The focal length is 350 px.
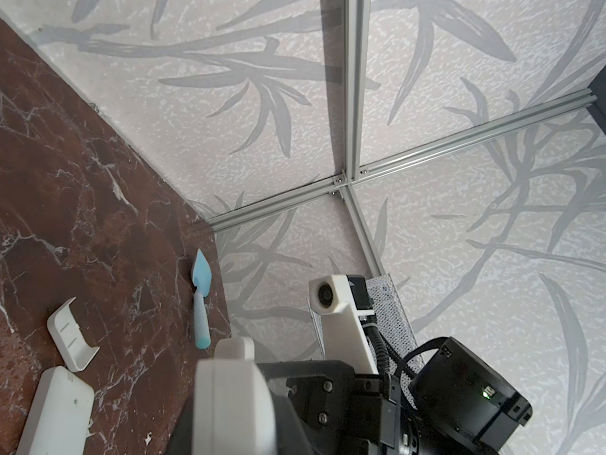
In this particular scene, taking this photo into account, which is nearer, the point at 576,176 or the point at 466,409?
the point at 466,409

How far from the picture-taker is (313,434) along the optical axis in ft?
0.84

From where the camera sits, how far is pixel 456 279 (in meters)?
0.86

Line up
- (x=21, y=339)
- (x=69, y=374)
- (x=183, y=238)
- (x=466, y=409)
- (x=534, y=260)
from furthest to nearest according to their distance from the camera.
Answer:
(x=534, y=260), (x=183, y=238), (x=466, y=409), (x=69, y=374), (x=21, y=339)

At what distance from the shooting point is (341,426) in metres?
0.27

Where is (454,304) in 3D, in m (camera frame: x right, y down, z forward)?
(0.323, 0.156, 0.842)

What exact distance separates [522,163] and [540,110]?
0.414 feet

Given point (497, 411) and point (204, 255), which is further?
point (204, 255)

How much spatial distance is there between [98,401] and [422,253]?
745 mm

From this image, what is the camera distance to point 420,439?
1.027 feet

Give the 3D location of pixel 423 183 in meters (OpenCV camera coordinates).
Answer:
(0.289, -0.104, 0.933)

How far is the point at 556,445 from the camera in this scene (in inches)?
29.55

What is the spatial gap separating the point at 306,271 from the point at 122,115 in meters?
0.55

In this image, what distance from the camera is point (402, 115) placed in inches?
31.20

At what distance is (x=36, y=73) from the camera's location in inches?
13.27

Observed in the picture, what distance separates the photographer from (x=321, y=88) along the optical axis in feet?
2.10

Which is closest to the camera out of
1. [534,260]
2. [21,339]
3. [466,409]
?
[21,339]

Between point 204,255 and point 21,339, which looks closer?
point 21,339

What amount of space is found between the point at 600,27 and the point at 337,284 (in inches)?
30.50

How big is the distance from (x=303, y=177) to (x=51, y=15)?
62.7 centimetres

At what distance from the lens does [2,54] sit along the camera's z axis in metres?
0.29

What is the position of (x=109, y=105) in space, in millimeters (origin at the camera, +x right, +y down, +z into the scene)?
(-302, -178, 494)

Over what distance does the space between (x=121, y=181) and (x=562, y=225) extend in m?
0.91
